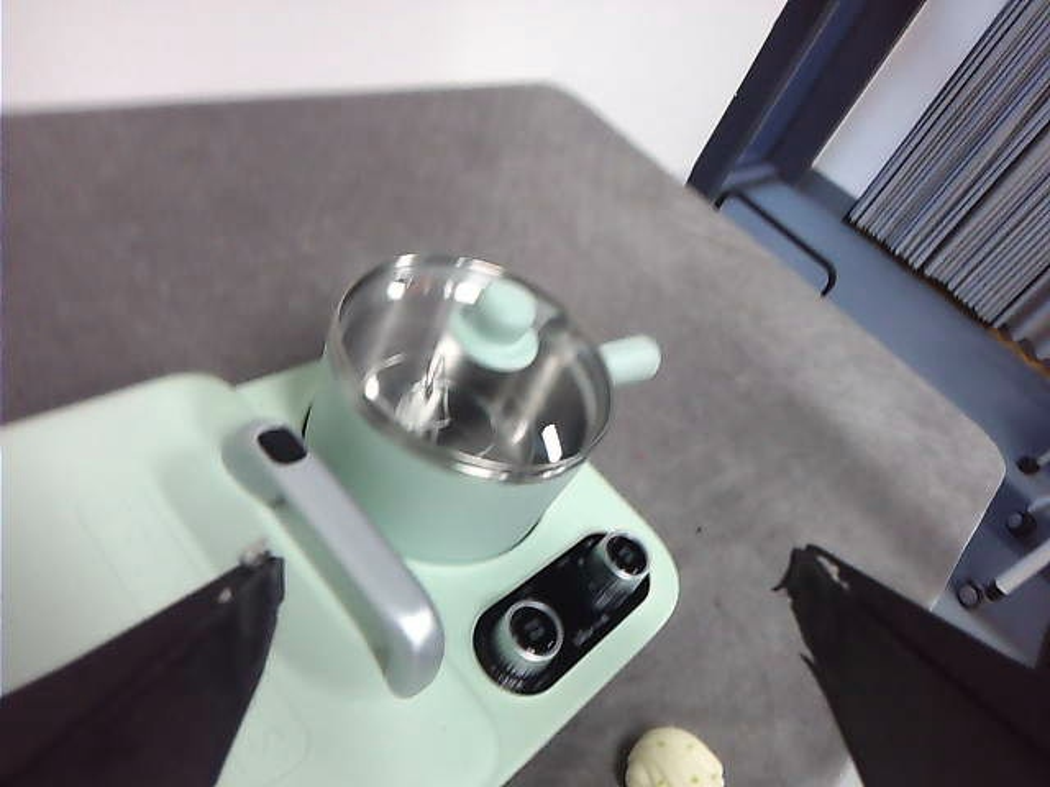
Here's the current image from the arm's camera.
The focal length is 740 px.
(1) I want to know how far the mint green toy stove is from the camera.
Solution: 328 millimeters
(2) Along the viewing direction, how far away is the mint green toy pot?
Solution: 390 millimeters
